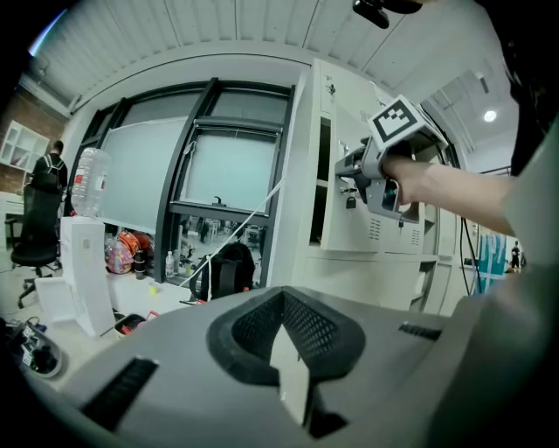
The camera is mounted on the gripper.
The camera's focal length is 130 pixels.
How far into the scene is point (268, 135), counting from the camera? In centimeters, please. Just the number.
=> 108.1
What is the distance between the camera and point (209, 150)? In centimeters, please. Just the number.
=> 104.2
Which has the larger depth value, point (294, 161) or point (249, 254)?
=> point (249, 254)
